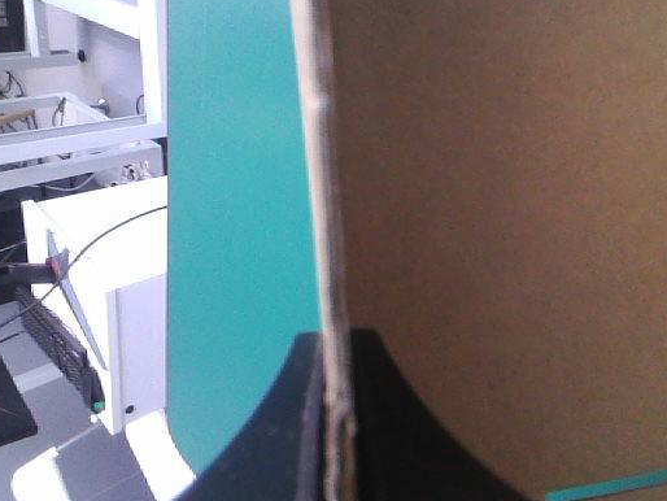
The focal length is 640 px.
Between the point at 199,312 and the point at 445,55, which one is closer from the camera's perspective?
the point at 445,55

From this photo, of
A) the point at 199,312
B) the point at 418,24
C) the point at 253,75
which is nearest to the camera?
the point at 418,24

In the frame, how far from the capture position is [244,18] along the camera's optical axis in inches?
15.72

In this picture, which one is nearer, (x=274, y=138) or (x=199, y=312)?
(x=274, y=138)

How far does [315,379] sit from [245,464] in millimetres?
23

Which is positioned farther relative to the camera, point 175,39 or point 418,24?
point 175,39

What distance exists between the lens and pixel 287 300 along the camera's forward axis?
0.459m

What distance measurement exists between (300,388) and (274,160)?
33.8 cm

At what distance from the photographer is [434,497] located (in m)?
0.069

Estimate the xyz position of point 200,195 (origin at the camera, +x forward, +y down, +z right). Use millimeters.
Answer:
(508, -44, -106)

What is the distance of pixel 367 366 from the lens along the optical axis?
0.101 m

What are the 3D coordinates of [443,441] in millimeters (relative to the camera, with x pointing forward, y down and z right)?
(82, 24, 14)

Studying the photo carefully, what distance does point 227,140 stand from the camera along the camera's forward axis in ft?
1.495

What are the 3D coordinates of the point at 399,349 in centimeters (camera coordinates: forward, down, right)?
(15.3, 2.3, 1.5)

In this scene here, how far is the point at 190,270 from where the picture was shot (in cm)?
55.9

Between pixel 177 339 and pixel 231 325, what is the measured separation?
0.377 feet

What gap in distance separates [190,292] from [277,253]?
15.3 cm

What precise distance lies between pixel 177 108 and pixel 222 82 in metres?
0.075

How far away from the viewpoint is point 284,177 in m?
0.418

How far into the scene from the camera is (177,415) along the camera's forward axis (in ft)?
2.211

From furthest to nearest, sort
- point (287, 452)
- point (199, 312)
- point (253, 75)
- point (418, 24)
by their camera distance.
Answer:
1. point (199, 312)
2. point (253, 75)
3. point (418, 24)
4. point (287, 452)

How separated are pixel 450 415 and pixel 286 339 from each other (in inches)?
12.70

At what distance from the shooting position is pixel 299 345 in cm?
10.9
